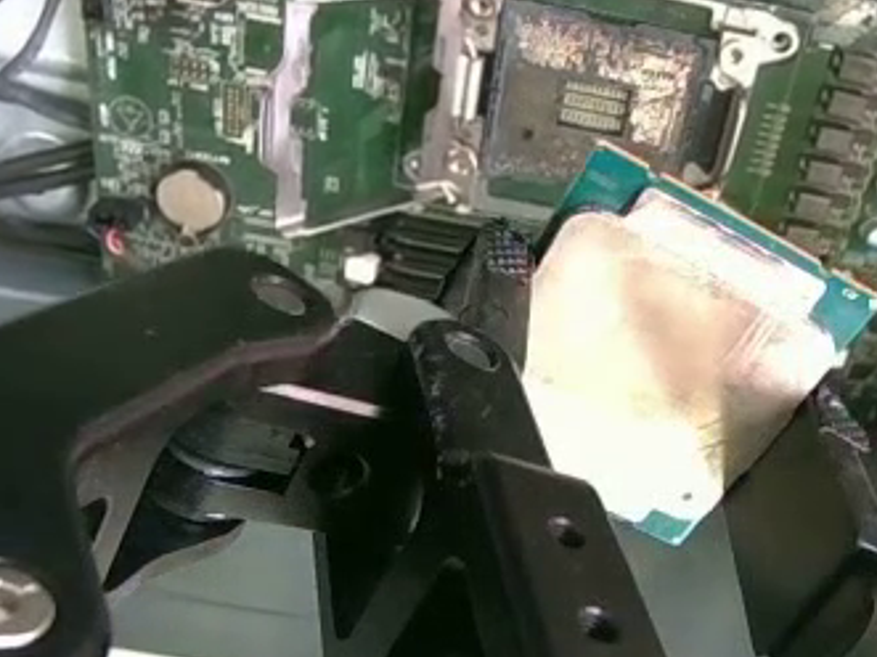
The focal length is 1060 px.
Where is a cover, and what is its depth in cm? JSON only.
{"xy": [351, 107], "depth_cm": 30.2}
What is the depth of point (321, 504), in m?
0.110
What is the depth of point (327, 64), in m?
0.295
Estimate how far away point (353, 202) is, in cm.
31.8
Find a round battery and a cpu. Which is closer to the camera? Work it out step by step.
Round battery: at (192, 194), depth ≈ 31.2 cm
Cpu: at (666, 361), depth ≈ 14.1 cm
Depths: 14.1 < 31.2
Answer: cpu
